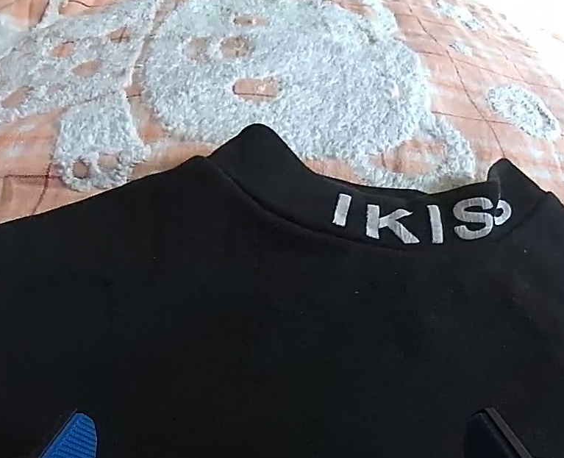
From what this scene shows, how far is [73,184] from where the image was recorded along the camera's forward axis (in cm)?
19.0

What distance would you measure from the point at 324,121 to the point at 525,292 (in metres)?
0.136

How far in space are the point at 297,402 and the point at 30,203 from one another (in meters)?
0.143

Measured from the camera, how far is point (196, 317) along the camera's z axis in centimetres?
14.4

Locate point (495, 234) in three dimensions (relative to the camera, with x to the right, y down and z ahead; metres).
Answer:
(0.096, 0.000, 0.189)

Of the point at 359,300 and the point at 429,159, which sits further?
the point at 429,159

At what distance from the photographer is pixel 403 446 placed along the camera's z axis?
0.127 meters

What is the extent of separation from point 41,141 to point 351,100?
0.175 meters

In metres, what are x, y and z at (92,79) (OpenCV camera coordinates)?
(-0.112, -0.093, 0.247)

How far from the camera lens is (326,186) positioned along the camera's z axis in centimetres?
18.7

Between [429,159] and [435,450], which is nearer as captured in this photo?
[435,450]

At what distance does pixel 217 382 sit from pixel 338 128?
0.157 m

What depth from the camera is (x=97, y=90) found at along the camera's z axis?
23.9cm

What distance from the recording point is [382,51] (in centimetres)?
30.4

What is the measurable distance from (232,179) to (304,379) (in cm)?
8.0

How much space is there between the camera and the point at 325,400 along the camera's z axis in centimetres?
13.4

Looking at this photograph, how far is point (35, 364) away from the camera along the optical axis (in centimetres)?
12.5

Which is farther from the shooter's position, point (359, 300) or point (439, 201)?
point (439, 201)

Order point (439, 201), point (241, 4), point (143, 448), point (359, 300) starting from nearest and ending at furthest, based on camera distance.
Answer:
point (143, 448) < point (359, 300) < point (439, 201) < point (241, 4)

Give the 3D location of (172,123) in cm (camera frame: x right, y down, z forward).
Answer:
(-5.5, -5.5, 22.4)

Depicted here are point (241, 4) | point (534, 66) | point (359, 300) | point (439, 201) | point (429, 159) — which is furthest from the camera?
point (534, 66)

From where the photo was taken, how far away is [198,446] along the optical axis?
0.120m

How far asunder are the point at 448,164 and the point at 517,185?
4.2 cm
